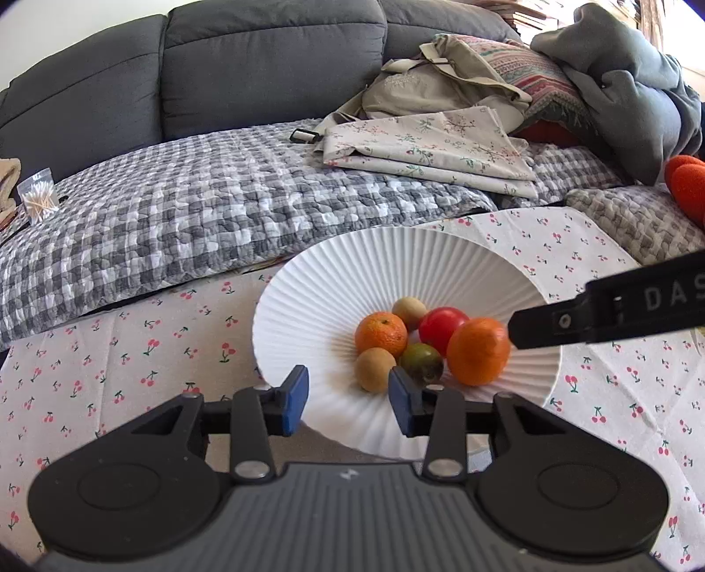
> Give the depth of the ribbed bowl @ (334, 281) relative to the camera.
266 millimetres
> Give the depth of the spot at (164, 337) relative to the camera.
254 millimetres
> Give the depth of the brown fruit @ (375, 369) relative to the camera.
193 millimetres
